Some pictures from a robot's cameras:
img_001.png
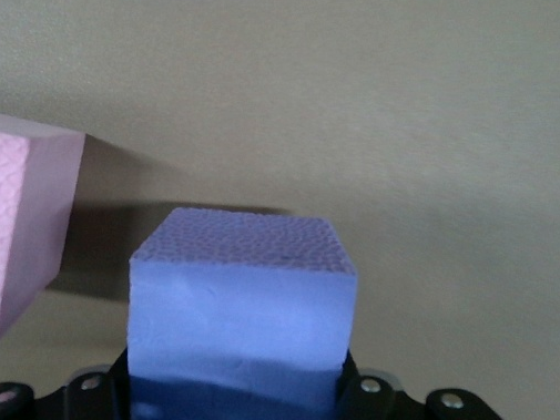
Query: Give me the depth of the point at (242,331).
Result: 11.6 centimeters
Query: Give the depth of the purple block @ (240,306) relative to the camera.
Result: 11.4 centimeters
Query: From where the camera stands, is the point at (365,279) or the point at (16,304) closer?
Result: The point at (16,304)
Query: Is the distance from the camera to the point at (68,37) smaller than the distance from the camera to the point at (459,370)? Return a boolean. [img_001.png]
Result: True
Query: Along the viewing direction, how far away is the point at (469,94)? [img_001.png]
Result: 19.4 centimeters
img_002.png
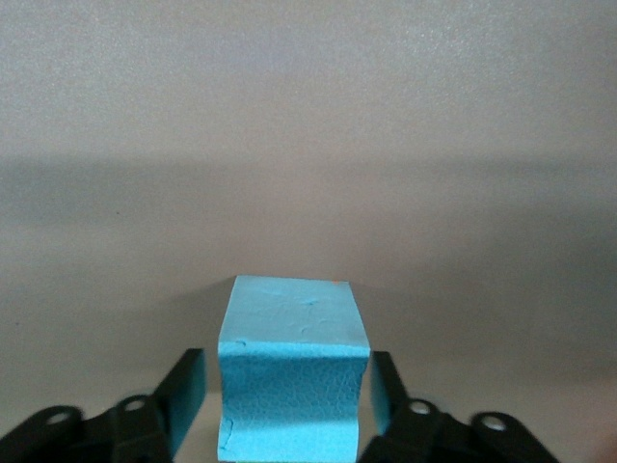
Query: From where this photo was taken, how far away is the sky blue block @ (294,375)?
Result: 14.1 centimeters
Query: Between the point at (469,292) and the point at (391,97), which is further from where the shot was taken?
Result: The point at (469,292)
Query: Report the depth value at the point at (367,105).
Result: 17.0 centimeters
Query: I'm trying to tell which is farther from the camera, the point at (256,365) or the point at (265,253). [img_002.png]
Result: The point at (265,253)
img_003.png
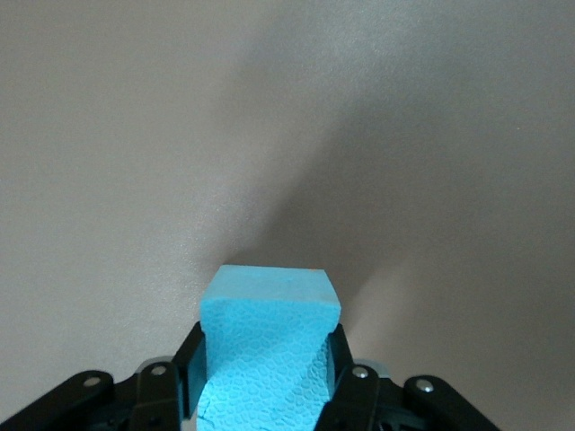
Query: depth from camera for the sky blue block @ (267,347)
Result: 14.6 centimeters
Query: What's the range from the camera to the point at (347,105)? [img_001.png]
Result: 18.5 centimeters
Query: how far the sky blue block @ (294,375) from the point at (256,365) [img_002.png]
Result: 1.5 centimeters
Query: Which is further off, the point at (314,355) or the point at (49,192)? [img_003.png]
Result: The point at (49,192)
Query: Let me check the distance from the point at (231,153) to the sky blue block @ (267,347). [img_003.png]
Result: 10.1 centimeters
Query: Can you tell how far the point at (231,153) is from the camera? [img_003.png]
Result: 18.7 centimeters
